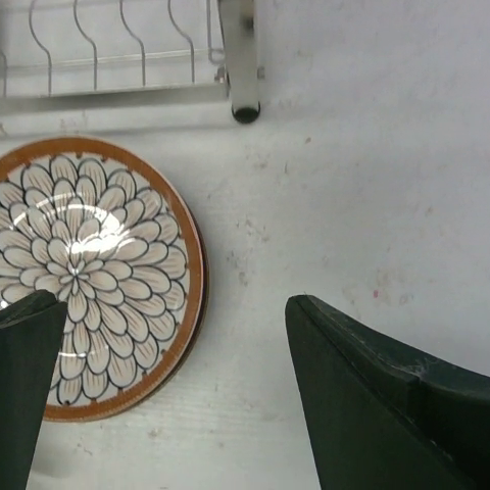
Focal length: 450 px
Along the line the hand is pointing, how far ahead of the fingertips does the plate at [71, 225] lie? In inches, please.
6.0 in
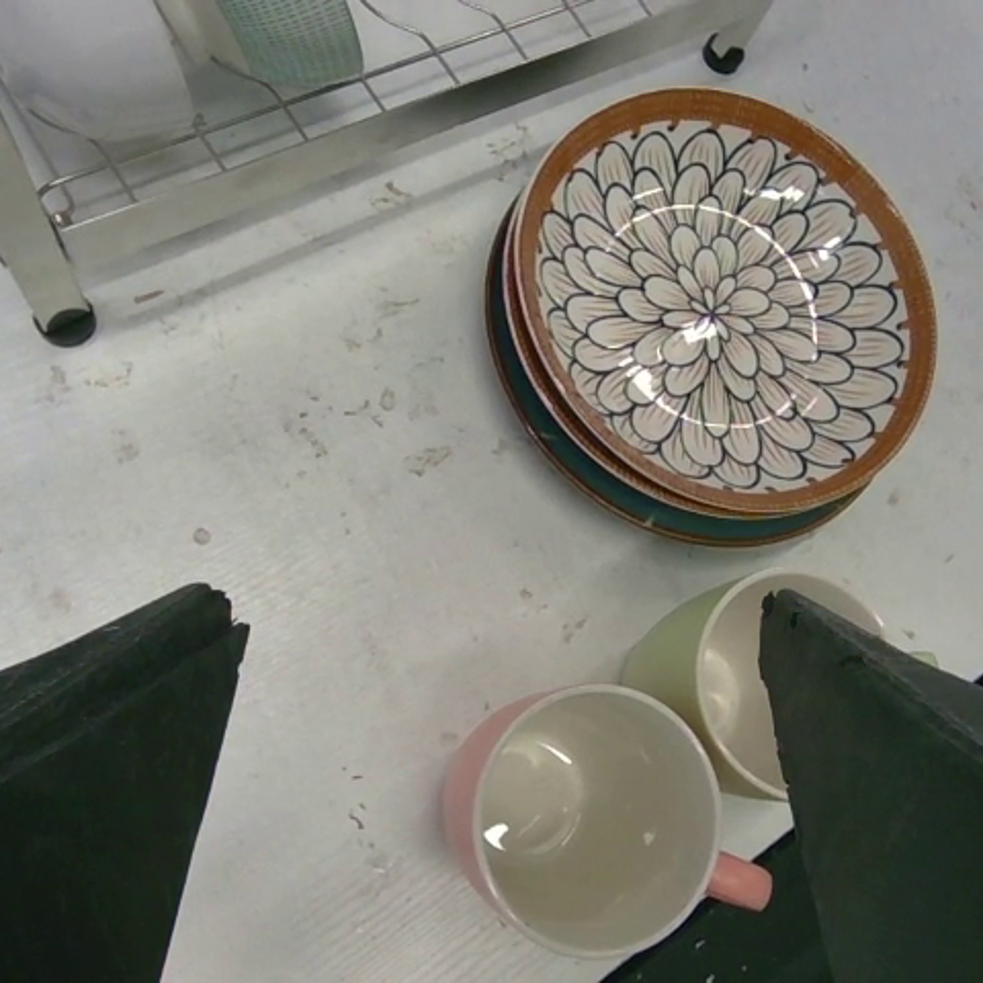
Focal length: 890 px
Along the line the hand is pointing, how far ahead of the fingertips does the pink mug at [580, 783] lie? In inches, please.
2.3 in
